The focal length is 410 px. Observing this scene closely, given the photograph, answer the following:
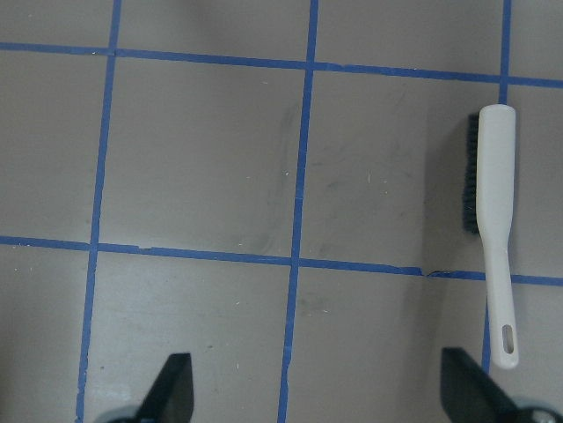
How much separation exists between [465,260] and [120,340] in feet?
1.40

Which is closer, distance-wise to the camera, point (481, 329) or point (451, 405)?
point (451, 405)

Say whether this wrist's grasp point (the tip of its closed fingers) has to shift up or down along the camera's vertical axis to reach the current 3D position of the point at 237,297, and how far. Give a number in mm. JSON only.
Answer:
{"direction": "down", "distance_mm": 44}

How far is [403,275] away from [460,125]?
0.631 feet

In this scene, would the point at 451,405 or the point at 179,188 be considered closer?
the point at 451,405

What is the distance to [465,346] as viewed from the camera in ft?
1.60

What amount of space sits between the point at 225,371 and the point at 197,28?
16.32 inches

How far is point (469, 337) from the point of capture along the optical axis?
0.49 meters

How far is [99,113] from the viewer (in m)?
0.49

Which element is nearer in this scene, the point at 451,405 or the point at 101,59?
the point at 451,405

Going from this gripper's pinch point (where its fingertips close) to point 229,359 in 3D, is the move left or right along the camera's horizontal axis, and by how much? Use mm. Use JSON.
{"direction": "left", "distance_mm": 76}

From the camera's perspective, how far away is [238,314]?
19.29 inches

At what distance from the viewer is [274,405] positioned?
0.49m

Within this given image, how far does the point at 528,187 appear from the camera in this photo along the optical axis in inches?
19.20

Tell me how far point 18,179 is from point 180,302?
249 millimetres

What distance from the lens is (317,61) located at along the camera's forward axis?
493mm

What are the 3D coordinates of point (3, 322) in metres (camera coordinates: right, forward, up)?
(-0.339, 0.493, -0.133)

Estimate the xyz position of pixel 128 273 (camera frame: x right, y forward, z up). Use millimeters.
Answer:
(-185, 492, -73)

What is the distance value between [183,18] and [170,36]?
2.7 cm

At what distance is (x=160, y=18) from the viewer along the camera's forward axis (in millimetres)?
496

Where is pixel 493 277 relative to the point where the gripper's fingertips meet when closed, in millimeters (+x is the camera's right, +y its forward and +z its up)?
(208, 266, -9)

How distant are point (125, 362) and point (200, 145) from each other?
27.6 cm

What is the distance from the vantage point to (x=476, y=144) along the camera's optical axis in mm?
489

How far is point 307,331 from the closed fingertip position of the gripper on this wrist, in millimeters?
339

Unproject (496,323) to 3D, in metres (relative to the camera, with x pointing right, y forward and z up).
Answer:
(0.215, 0.409, -0.111)
